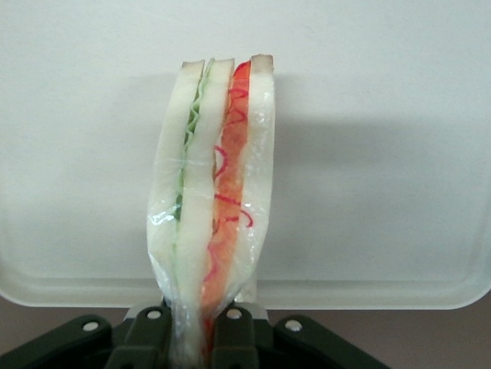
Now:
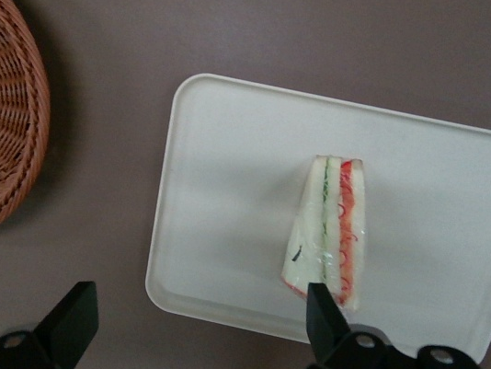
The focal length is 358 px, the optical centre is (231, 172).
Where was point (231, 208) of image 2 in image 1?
[77, 132]
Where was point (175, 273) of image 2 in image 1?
[29, 249]
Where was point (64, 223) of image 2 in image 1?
out of view
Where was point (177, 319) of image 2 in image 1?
[58, 313]
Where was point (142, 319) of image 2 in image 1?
[8, 323]
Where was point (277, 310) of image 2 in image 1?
hidden
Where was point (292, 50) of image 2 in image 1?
out of view
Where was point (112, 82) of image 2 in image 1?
out of view
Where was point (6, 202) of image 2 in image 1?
out of view
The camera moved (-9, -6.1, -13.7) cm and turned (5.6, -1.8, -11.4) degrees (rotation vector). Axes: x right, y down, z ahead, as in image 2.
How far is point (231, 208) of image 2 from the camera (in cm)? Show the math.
In image 1: (77, 132)
Lens distortion: small
With the camera's turn undone = (77, 132) rotated by (-5.6, 1.8, 11.4) degrees = (99, 139)
Parallax in x = 99 − 231 = -132 px
Pixels from centre = 99 − 231 = -132 px
Depth = (focal length × move right − pixels from centre × move ahead) ÷ parallax = (358 × (-9) − (-132) × (-13.7)) ÷ (-132) = (-3222 − 1808.4) ÷ (-132) = -5030.4 ÷ (-132) = 38.1 cm
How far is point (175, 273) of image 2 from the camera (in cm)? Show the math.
In image 1: (29, 249)
Lens distortion: small
With the camera's turn undone = (29, 249) rotated by (-5.6, 1.8, 11.4) degrees = (25, 244)
Parallax in x = 25 − 175 = -150 px
Pixels from centre = 25 − 231 = -206 px
Depth = (focal length × move right − pixels from centre × move ahead) ÷ parallax = (358 × (-9) − (-206) × (-13.7)) ÷ (-150) = (-3222 − 2822.2) ÷ (-150) = -6044.2 ÷ (-150) = 40.3 cm
